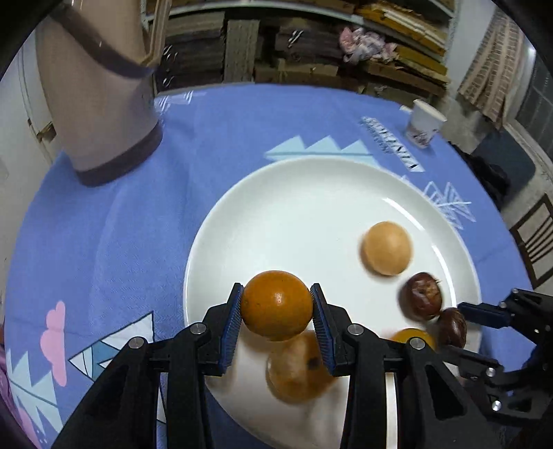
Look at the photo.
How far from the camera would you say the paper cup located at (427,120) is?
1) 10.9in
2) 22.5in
1)
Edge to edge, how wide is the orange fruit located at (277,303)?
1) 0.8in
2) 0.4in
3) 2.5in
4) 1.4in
4)
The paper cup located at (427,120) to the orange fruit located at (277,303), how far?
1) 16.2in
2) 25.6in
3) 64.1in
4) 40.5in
1)
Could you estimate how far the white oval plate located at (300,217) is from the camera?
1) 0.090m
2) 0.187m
2)
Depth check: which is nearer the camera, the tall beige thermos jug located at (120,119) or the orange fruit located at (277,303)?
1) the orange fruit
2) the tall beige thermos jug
1)
